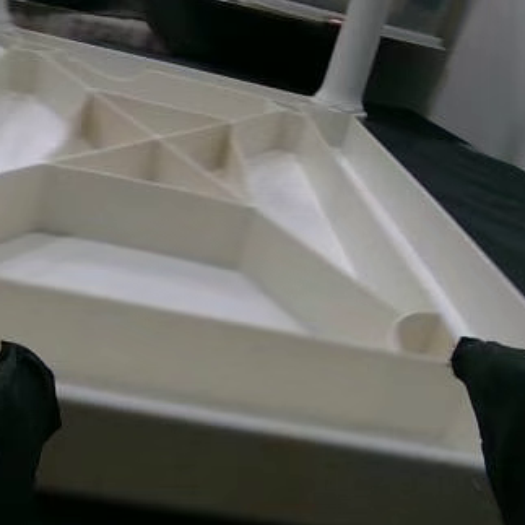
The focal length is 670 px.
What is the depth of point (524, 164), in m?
0.735
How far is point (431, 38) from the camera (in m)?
0.828
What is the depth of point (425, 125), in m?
0.826
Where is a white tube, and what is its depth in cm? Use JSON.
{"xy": [350, 67], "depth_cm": 57.3}
